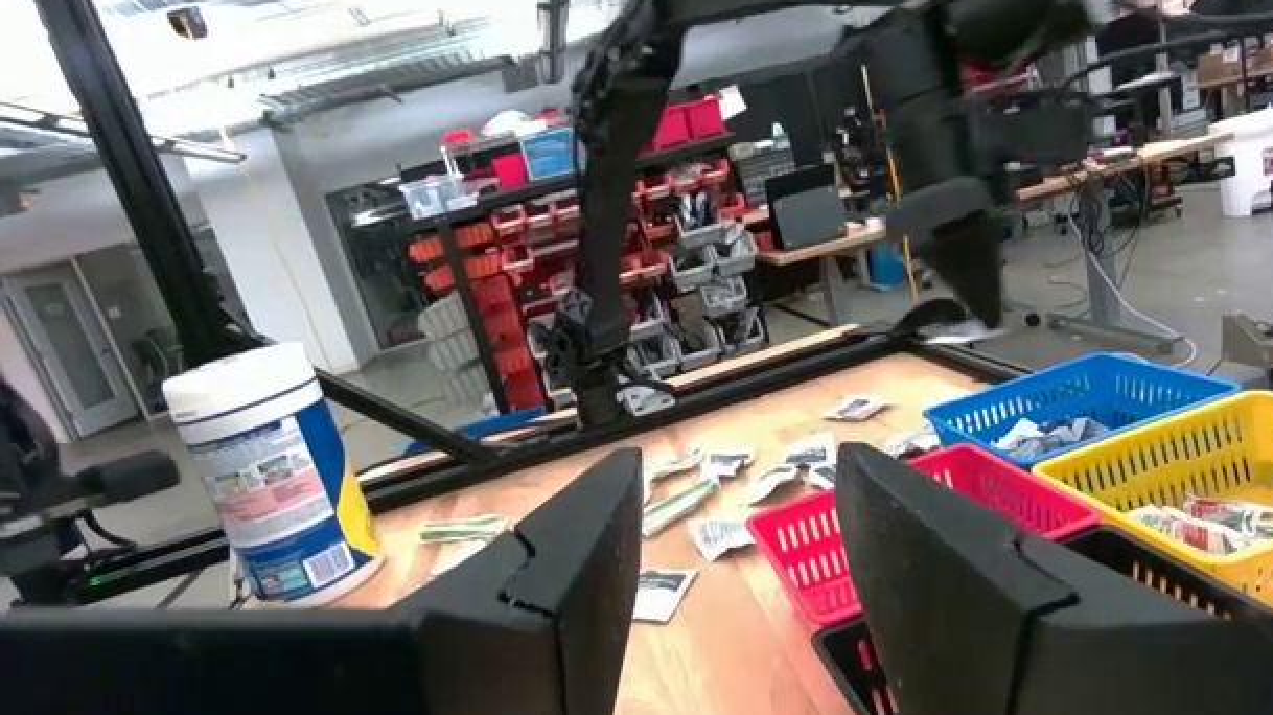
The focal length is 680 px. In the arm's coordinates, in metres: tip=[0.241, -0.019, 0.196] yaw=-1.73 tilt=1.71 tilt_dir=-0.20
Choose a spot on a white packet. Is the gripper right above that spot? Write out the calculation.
White packet: pixel (661, 584)
Where the gripper would land: below the picture
Error right in the picture ≈ -0.074 m
Error up in the picture ≈ 0.310 m
Picture right, in the arm's axes = (cos(yaw), sin(yaw)) = (cos(-1.73), sin(-1.73)) = (-0.159, -0.987)
Picture up, in the arm's axes = (-sin(yaw), cos(yaw)) = (0.987, -0.159)
Move = error right × picture right + error up × picture up = -0.074 × (-0.159, -0.987) + 0.310 × (0.987, -0.159) = (0.318, 0.024) m
New position = tip + move = (0.241, -0.019) + (0.318, 0.024) = (0.559, 0.005) m
Length of the move = √(0.318² + 0.024²) = 0.319 m
Lined up (within 0.02 m)? 0.319 ≥ 0.02, so no
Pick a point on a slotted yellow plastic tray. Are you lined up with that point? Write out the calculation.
Slotted yellow plastic tray: pixel (1246, 448)
Where the gripper would land: below the picture
Error right in the picture ≈ 0.285 m
Error up in the picture ≈ 0.268 m
Picture right, in the arm's axes = (cos(yaw), sin(yaw)) = (cos(-1.73), sin(-1.73)) = (-0.159, -0.987)
Picture up, in the arm's axes = (-sin(yaw), cos(yaw)) = (0.987, -0.159)
Move = error right × picture right + error up × picture up = 0.285 × (-0.159, -0.987) + 0.268 × (0.987, -0.159) = (0.219, -0.324) m
New position = tip + move = (0.241, -0.019) + (0.219, -0.324) = (0.460, -0.343) m
Length of the move = √(0.219² + (-0.324)²) = 0.391 m
Lined up (within 0.02 m)? 0.391 ≥ 0.02, so no
